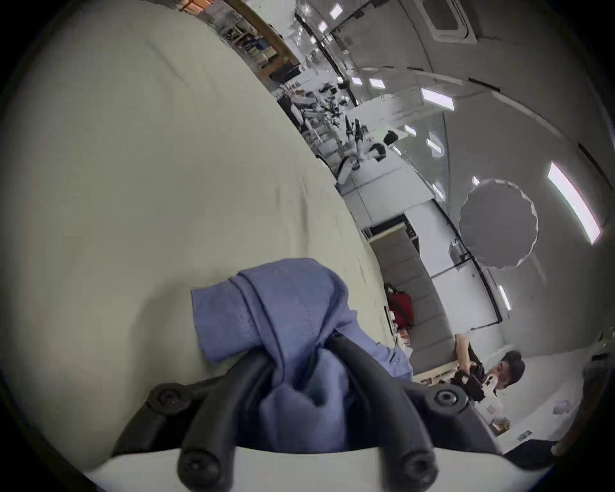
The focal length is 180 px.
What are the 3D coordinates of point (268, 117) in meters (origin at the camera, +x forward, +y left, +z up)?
(0.401, 0.104, 0.345)

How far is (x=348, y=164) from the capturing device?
8.265 feet

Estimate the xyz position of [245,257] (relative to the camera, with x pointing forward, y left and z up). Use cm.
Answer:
(14.0, 5.0, -0.8)

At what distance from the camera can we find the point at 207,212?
0.121 meters

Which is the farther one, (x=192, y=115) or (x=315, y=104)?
(x=315, y=104)

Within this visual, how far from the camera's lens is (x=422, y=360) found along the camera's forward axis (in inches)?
32.48

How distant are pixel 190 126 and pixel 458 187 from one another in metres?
9.390

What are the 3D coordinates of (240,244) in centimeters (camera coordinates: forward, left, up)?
(14.0, 5.5, 0.1)

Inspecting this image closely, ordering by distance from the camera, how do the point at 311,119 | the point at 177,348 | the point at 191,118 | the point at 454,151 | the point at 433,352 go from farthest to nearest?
the point at 454,151 → the point at 311,119 → the point at 433,352 → the point at 191,118 → the point at 177,348

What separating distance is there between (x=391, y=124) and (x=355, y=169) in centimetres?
404.2

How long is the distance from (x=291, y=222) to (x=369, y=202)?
331.5 centimetres

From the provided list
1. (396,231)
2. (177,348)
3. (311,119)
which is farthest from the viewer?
(311,119)

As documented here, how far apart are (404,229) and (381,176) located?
2.407 m

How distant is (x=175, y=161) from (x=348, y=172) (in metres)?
2.833

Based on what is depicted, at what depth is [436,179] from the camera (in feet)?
23.569

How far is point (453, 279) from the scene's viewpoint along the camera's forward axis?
17.545 ft

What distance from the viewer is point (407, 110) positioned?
4301 mm

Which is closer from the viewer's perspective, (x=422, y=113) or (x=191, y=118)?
(x=191, y=118)

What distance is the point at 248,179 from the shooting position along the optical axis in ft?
0.629

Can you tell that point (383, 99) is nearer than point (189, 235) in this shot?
No

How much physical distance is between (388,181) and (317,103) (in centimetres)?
209.1

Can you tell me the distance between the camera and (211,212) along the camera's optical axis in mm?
125

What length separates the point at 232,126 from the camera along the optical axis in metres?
0.203
